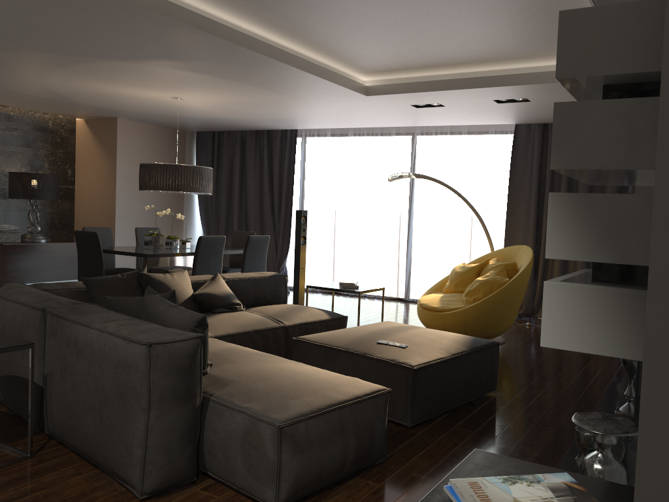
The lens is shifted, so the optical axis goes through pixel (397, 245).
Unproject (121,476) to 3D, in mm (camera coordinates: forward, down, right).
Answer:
(2483, 1000, -1193)

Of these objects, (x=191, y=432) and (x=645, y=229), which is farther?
(x=191, y=432)

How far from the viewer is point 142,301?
10.1 feet

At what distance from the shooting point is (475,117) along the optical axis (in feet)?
23.0

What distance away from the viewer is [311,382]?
2801mm

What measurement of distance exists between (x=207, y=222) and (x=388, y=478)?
25.9 ft

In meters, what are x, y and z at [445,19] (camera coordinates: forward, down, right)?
(4.17, -1.64, 0.35)

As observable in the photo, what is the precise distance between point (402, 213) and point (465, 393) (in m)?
4.97

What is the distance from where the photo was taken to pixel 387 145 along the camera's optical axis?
860 centimetres

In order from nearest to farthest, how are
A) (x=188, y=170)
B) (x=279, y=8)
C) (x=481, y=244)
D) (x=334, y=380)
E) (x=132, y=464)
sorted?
1. (x=132, y=464)
2. (x=334, y=380)
3. (x=279, y=8)
4. (x=188, y=170)
5. (x=481, y=244)

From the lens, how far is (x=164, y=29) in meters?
4.10

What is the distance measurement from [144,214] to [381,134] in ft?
12.6

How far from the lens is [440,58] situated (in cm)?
519

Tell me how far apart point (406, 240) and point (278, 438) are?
6298 mm

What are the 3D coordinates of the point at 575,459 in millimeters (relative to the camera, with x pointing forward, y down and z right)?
(2160, 806, 669)

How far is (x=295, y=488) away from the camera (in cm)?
239

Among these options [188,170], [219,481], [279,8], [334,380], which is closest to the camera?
[219,481]

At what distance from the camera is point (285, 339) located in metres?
4.34

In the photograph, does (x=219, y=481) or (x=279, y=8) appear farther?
(x=279, y=8)

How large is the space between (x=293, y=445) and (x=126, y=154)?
7.39m

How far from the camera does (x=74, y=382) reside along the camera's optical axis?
2681 millimetres

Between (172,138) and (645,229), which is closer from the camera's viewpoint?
(645,229)

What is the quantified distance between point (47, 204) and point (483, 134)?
642cm
